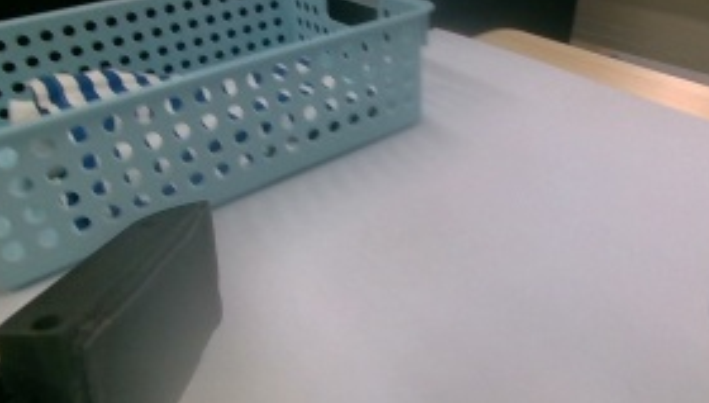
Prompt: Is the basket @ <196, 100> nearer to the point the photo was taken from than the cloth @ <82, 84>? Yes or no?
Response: Yes.

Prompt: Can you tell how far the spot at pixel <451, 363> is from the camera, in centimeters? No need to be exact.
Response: 22

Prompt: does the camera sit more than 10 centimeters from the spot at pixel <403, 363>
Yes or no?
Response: Yes.

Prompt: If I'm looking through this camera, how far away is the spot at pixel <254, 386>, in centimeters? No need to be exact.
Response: 23

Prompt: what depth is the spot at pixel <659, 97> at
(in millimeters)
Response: 428

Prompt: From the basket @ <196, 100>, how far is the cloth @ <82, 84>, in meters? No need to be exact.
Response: 0.11

